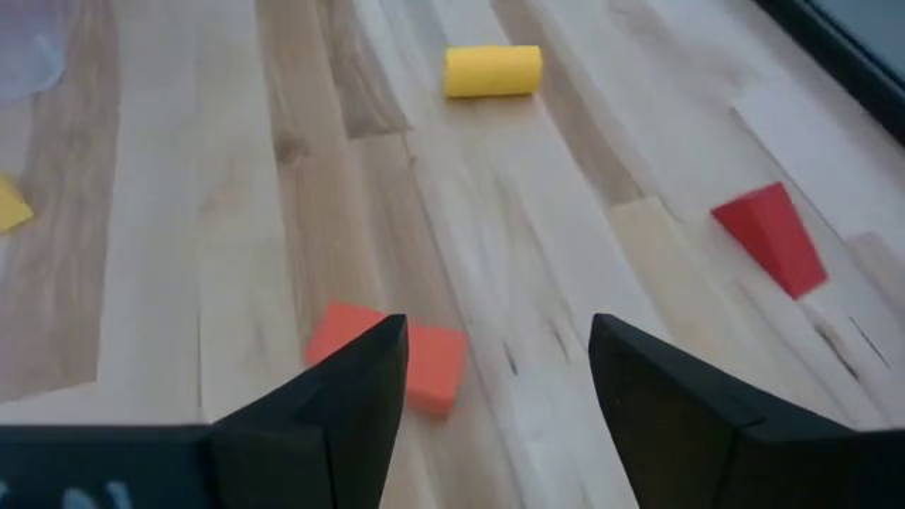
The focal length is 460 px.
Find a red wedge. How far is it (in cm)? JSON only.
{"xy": [771, 235], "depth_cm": 24.5}
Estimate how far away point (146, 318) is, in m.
0.22
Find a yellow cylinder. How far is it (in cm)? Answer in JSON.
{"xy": [494, 71], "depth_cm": 28.7}
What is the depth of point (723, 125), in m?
0.31
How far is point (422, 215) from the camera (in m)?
0.26
